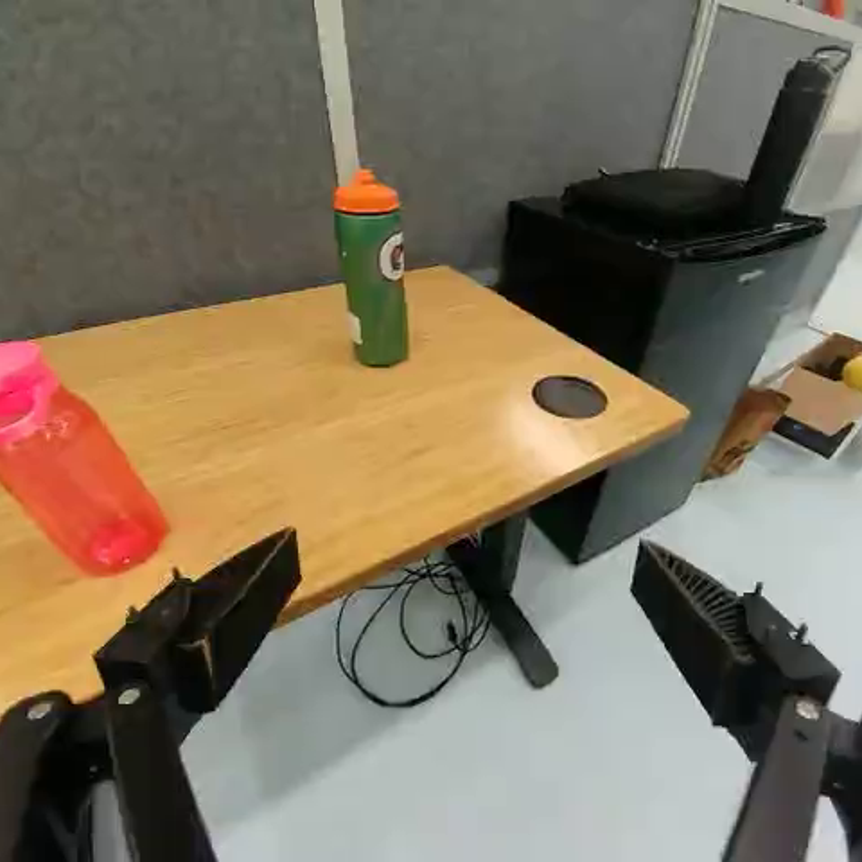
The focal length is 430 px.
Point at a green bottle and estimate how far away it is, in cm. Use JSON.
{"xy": [367, 207], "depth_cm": 45.5}
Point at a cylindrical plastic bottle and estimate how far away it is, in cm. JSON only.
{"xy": [43, 440], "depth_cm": 25.3}
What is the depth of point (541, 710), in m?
0.902
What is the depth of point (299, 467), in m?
0.430
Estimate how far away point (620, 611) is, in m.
1.077
